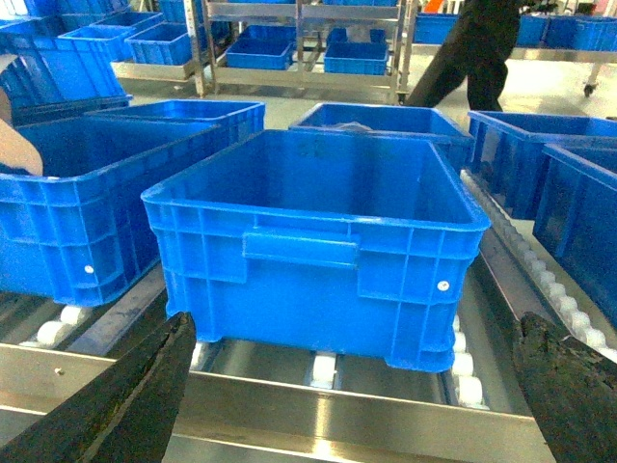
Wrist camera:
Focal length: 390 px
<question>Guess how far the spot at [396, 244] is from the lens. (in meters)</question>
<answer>0.333 meters</answer>
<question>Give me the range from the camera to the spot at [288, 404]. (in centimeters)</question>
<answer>37.4 centimeters</answer>
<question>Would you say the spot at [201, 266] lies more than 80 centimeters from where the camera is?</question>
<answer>no</answer>
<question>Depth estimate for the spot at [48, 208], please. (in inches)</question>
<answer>16.6 inches</answer>
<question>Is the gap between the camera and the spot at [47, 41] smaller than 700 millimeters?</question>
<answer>no</answer>
